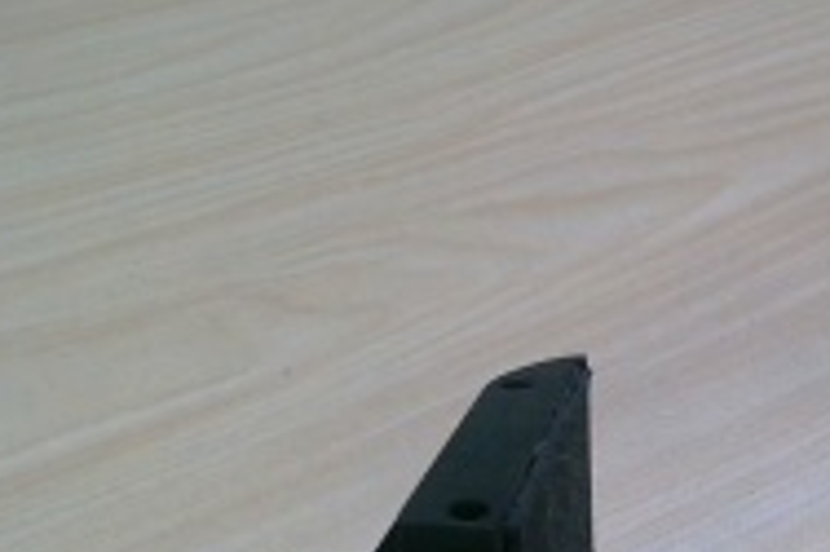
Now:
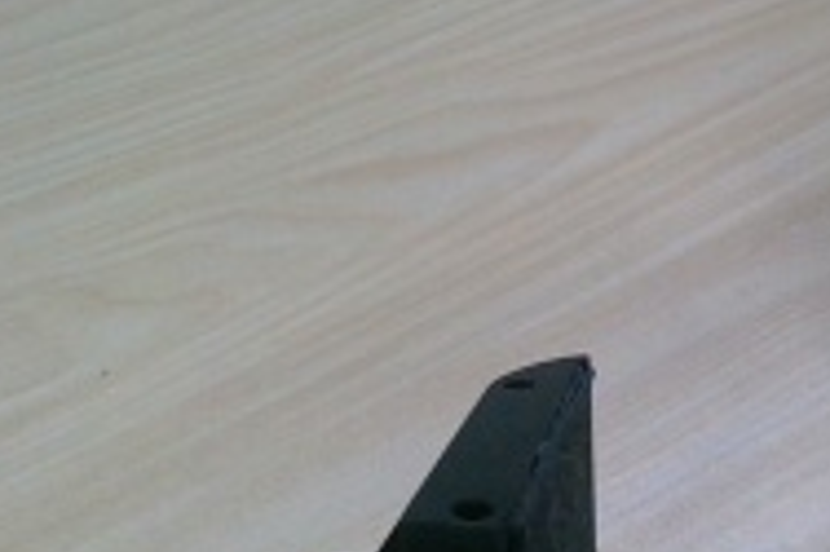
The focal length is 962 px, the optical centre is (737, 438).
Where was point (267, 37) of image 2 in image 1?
[428, 80]
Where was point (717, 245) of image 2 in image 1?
out of view
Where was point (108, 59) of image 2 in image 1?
[288, 91]
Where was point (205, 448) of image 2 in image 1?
[377, 444]
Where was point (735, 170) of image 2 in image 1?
out of view
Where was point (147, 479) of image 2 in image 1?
[327, 467]
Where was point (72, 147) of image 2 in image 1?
[258, 168]
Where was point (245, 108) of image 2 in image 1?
[410, 143]
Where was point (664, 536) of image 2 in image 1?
out of view
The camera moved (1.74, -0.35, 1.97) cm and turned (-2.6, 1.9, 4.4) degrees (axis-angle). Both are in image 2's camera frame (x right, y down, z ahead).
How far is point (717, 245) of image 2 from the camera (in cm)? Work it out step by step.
Same point in image 1: out of view, so can't triangulate
Depth by eye ≈ 21.3 cm
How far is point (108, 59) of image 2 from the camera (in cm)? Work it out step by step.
Same point in image 1: (288, 91)
Lens distortion: too large to triangulate
Depth by eye ≈ 24.9 cm
